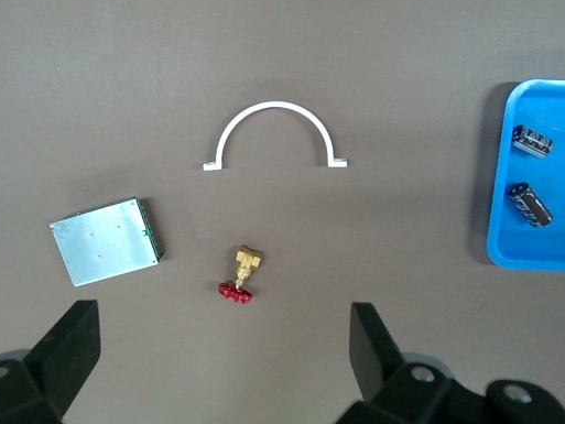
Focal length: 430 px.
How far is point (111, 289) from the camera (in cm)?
65.1
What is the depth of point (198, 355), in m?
0.665
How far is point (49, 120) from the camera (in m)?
0.612
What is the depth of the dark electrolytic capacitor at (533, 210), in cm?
57.3
